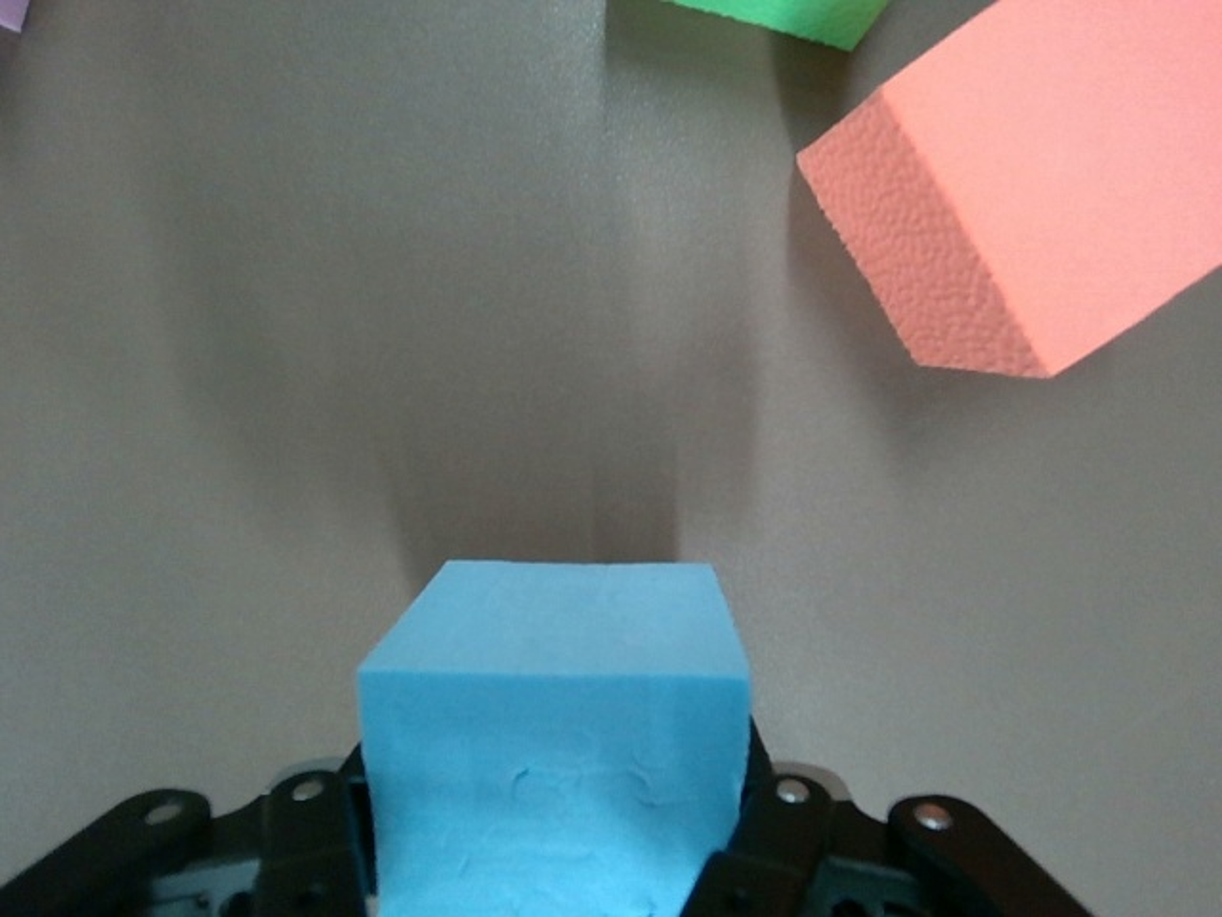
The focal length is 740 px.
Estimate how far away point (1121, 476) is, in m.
0.20
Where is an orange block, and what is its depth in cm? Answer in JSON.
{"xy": [1020, 191], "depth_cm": 12.6}
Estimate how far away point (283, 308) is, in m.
0.18
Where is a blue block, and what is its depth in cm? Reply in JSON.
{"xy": [558, 707], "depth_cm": 10.6}
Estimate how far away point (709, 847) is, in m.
0.11
